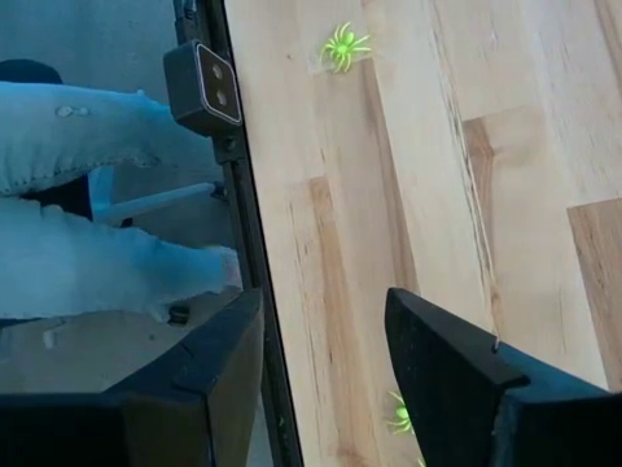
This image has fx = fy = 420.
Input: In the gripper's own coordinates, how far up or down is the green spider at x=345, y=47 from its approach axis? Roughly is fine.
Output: up: 0.07 m
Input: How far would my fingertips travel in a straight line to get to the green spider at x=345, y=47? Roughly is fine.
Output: 0.22 m
